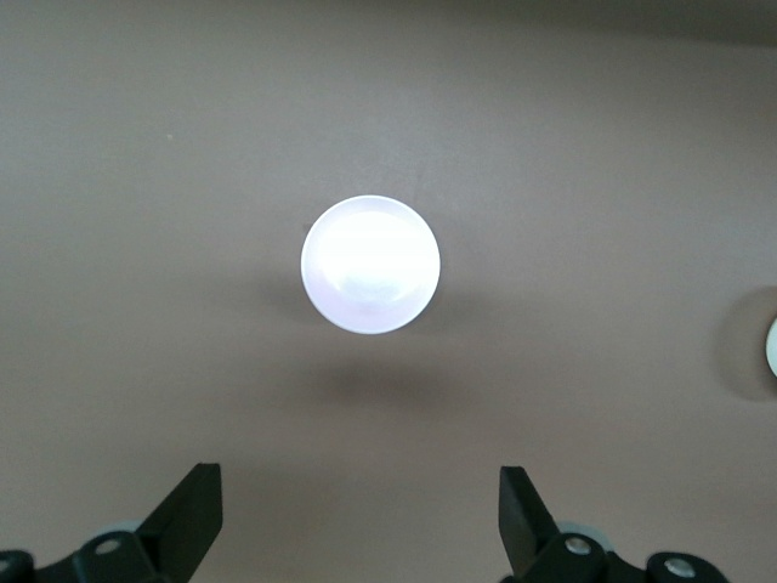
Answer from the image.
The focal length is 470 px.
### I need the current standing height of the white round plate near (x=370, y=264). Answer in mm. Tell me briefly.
The white round plate near (x=370, y=264) stands 32 mm high.

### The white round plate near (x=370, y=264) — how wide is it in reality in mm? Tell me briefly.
The white round plate near (x=370, y=264) has a width of 123 mm.

